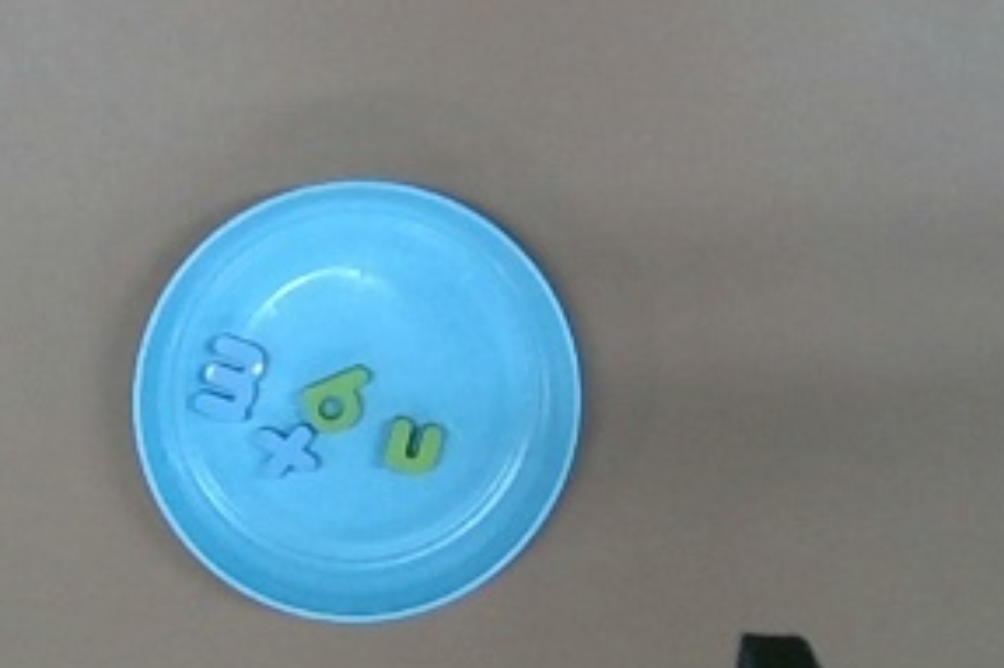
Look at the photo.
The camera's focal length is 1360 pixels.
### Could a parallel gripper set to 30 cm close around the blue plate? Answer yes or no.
yes

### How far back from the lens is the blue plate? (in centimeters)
~62.5 cm

